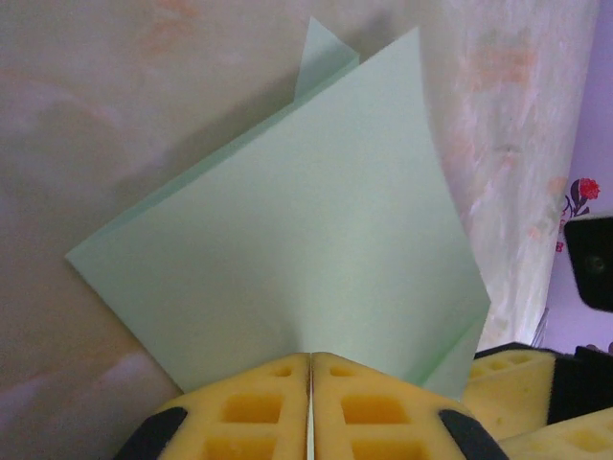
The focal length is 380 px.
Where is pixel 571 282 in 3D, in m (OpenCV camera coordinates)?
(0.403, 0.080, 0.566)

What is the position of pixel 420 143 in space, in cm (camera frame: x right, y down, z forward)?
(3.9, -3.0, 12.8)

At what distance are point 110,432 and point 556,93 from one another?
0.396 meters

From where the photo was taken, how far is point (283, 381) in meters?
0.074

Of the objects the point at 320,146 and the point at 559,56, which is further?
the point at 559,56

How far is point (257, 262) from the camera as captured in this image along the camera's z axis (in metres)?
0.081

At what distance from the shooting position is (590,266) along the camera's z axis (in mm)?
162

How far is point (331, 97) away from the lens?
0.091 meters

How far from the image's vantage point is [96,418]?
0.060 meters

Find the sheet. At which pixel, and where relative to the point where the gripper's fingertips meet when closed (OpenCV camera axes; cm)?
[288, 230], offset (-0.5, -3.0, -0.8)

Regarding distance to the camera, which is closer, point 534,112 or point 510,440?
point 510,440

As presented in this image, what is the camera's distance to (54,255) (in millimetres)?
52

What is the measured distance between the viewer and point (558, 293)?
58.3 cm

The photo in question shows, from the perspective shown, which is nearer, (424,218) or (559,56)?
(424,218)

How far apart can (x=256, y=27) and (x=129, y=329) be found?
0.059 m

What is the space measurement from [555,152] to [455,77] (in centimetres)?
29.6

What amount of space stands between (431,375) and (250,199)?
120mm

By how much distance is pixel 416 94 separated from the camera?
122 millimetres
